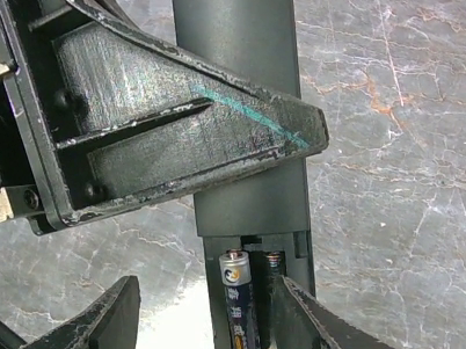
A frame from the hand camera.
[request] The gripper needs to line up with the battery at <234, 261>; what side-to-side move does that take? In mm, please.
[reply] right: 10 millimeters
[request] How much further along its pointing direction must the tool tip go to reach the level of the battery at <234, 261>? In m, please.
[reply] ~0.007 meters
